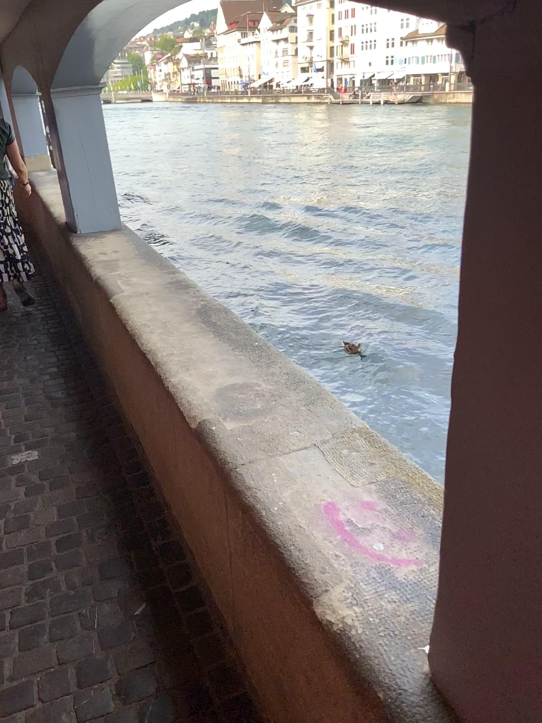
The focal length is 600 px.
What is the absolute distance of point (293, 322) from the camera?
225cm

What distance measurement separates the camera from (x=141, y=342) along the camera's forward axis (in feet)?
7.19

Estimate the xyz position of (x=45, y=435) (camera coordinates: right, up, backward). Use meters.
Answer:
(-1.04, -0.38, -2.78)

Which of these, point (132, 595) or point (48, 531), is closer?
point (132, 595)

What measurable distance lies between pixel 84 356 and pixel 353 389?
2292mm

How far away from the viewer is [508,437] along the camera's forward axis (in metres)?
0.63

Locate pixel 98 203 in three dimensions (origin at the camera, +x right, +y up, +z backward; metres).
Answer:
(-1.10, 0.97, -3.86)

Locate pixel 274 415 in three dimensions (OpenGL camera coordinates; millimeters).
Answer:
(11, -168, -1631)

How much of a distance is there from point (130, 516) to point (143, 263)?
1.41 m

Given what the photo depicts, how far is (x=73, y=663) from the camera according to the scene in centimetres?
163

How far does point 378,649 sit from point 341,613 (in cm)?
10

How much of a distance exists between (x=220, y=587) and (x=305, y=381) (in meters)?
0.64

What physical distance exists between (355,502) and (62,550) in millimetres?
1223

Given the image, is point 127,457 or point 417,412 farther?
point 127,457

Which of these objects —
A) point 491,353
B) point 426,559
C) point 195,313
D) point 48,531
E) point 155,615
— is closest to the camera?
point 491,353

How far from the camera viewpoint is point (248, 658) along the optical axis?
1.53 m

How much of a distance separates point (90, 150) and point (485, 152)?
3.59 meters

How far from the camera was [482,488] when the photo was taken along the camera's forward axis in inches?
27.0

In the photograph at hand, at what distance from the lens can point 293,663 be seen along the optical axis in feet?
3.95

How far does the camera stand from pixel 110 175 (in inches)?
154

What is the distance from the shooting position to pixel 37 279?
14.9 feet

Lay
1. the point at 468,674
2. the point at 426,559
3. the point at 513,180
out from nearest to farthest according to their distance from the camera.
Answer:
the point at 513,180 < the point at 468,674 < the point at 426,559

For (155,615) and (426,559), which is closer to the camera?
(426,559)
